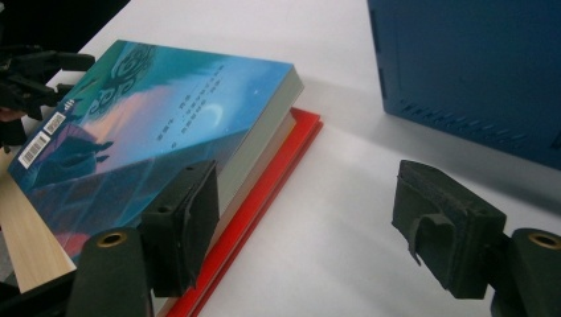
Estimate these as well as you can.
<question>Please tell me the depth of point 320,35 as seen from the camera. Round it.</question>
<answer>10 in.</answer>
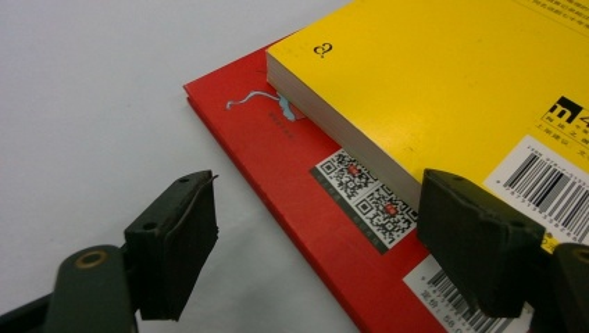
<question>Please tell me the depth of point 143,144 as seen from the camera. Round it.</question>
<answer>6 in.</answer>
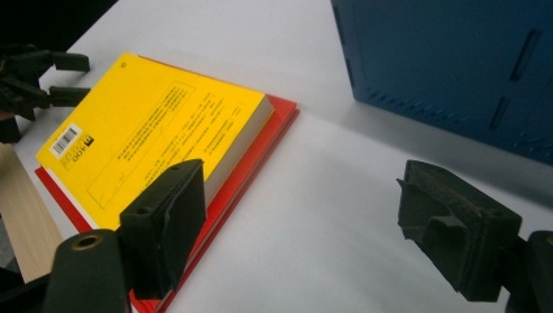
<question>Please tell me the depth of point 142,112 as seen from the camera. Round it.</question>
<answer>10 in.</answer>
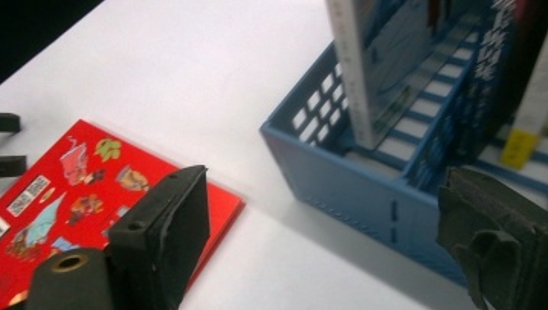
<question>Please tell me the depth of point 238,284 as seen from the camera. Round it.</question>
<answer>9 in.</answer>
